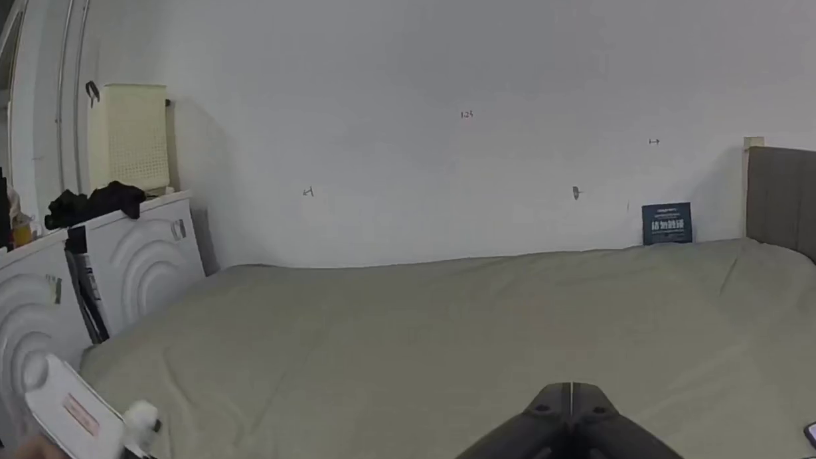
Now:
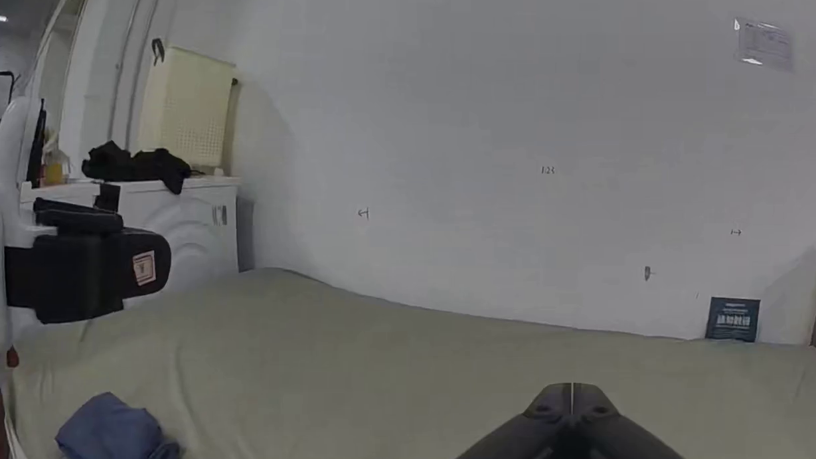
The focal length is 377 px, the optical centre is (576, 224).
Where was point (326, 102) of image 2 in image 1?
[254, 98]
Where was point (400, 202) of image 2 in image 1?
[338, 173]
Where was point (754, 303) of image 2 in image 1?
[685, 206]
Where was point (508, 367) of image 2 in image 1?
[454, 295]
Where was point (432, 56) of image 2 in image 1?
[343, 32]
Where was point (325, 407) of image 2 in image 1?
[296, 358]
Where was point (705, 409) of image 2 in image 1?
[636, 299]
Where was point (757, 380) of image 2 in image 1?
[689, 271]
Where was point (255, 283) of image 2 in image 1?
[221, 286]
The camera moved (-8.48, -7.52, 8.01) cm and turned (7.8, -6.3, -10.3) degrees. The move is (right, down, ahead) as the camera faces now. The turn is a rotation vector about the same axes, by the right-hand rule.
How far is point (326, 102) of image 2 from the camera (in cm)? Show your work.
Same point in image 1: (254, 98)
Lens distortion: too large to triangulate
Depth: about 115.5 cm
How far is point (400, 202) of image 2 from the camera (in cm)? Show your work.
Same point in image 1: (338, 173)
Lens distortion: too large to triangulate
Depth: about 117.1 cm
